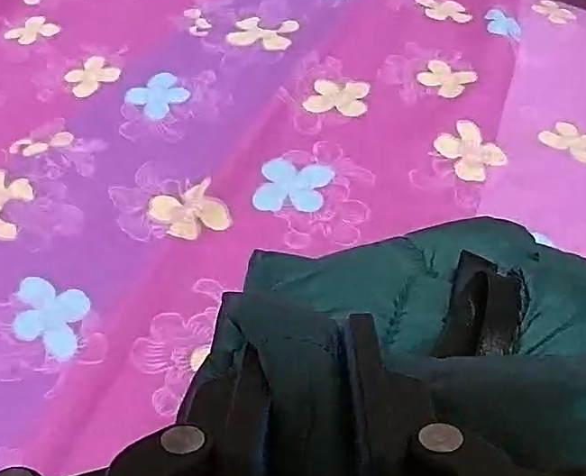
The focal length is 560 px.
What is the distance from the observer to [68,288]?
231 millimetres

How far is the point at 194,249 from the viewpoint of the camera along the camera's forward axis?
247mm

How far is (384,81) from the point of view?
0.324 m

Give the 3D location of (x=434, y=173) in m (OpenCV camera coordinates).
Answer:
(0.073, -0.033, 0.278)

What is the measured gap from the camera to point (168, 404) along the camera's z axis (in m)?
0.202

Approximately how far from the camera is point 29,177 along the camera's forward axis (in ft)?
0.889

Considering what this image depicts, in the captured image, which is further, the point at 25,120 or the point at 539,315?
the point at 25,120

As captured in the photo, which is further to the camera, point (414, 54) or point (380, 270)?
point (414, 54)

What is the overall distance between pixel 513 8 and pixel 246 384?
1.309 feet

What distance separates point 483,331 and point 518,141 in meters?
0.175

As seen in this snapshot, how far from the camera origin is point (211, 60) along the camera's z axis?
33.4cm

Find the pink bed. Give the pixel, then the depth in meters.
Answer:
(224, 54), 0.338 meters

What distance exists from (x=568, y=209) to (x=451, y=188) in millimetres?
65

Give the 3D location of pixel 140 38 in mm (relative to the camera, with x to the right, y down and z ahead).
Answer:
(-106, -134, 351)

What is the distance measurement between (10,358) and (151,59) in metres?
0.211

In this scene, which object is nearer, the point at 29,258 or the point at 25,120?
the point at 29,258

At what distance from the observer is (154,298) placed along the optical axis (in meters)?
0.230

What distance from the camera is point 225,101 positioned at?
1.013 feet
